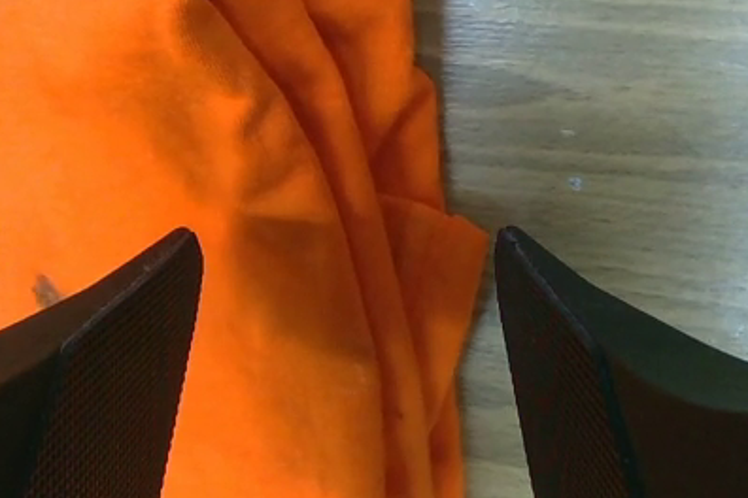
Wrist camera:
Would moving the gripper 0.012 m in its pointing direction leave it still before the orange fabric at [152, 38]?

Yes

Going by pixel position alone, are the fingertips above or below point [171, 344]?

Above

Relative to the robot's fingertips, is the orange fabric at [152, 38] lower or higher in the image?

Higher

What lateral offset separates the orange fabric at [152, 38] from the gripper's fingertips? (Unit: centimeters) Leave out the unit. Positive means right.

-3.6

